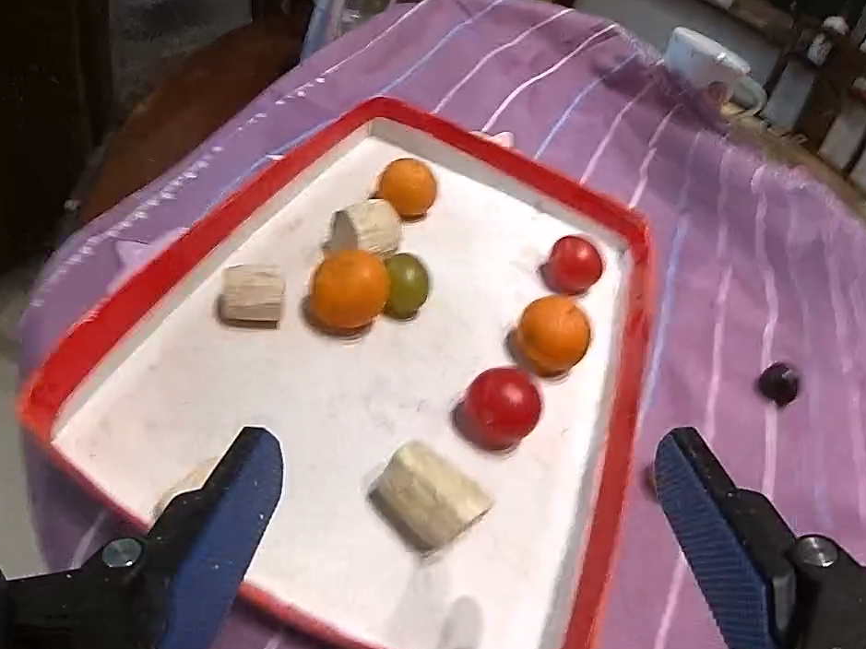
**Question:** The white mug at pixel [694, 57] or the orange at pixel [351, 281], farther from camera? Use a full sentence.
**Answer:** Between the white mug at pixel [694, 57] and the orange at pixel [351, 281], the object deeper in the scene is the white mug.

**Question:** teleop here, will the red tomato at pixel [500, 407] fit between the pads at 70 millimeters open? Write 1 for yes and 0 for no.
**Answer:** 1

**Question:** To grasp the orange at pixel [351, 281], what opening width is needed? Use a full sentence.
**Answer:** A gripper closing on the orange at pixel [351, 281] needs an opening of about 35 millimeters.

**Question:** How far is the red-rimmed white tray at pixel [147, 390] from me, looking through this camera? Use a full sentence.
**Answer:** The red-rimmed white tray at pixel [147, 390] sits 197 millimeters from the camera.

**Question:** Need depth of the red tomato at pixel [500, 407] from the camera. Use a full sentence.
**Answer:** The camera sees the red tomato at pixel [500, 407] at a depth of 219 millimeters.

